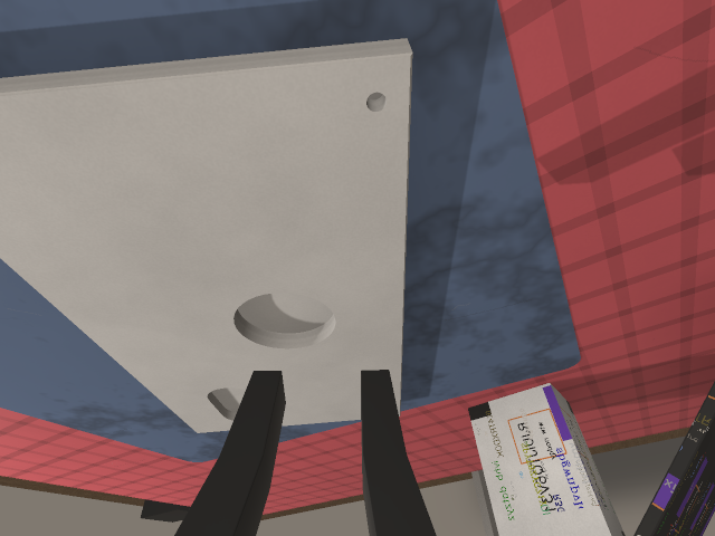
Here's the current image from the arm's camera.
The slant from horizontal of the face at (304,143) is 0 degrees.
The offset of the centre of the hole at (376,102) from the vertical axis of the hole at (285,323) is 9cm.
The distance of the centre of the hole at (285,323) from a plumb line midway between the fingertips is 2cm.
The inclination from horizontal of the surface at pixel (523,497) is 90 degrees.
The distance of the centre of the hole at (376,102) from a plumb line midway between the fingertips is 8cm.
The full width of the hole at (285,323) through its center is 4cm.
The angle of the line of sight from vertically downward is 49 degrees.
